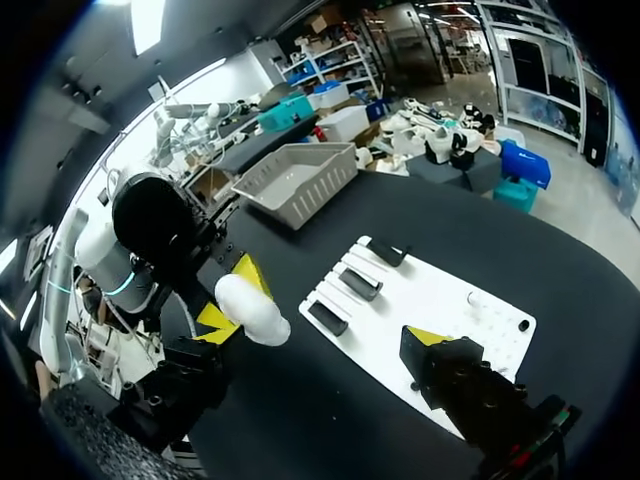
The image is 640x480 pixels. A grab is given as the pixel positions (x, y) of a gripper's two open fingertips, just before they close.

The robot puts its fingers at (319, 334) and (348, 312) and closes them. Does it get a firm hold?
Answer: Yes

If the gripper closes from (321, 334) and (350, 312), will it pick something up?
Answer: Yes

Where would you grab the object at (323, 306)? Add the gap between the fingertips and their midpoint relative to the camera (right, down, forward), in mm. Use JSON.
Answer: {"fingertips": [[320, 332], [341, 309]], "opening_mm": 42, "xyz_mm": [8, 92, 266]}

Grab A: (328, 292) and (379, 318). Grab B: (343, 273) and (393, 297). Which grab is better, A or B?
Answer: B

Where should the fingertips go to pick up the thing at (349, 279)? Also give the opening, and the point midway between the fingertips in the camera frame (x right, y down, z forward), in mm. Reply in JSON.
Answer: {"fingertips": [[352, 302], [371, 277]], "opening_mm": 43, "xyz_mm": [51, 51, 276]}

